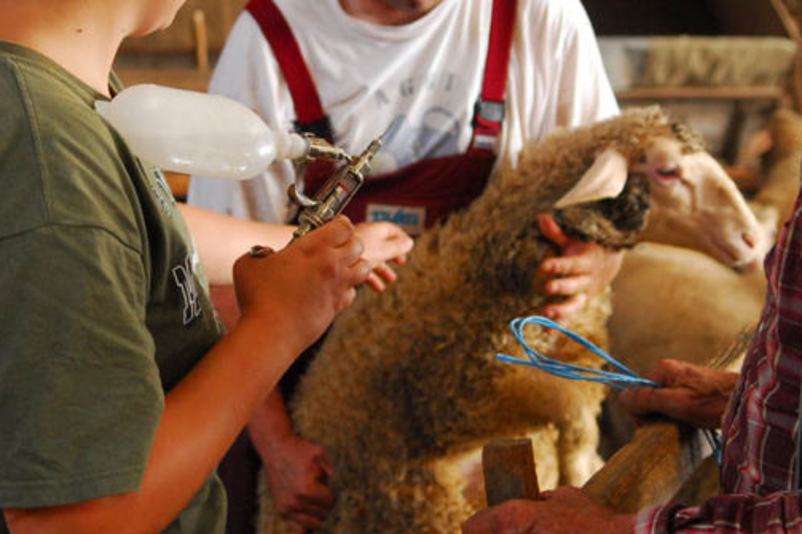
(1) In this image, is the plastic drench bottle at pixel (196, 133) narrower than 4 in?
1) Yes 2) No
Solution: 1
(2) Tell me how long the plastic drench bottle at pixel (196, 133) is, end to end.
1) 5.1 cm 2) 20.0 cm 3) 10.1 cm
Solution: 2
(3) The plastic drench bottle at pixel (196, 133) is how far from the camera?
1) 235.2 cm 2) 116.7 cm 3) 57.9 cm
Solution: 2
